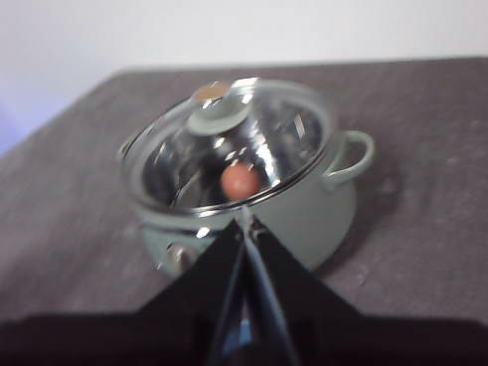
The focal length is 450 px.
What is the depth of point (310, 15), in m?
0.833
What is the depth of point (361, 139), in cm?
44.3
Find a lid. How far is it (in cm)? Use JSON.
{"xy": [229, 143], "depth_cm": 56.2}
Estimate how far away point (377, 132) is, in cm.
64.1
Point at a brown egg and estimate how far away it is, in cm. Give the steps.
Position in the image: (240, 181)
Endpoints: (222, 186), (256, 176)
Size in the image = sqrt((256 - 222)^2 + (186 - 176)^2) = 35 px
Physical size ≈ 4.1 cm
Distance = focal length * physical size / size in the image = 450 * 4.1 / 35 = 52.7 cm
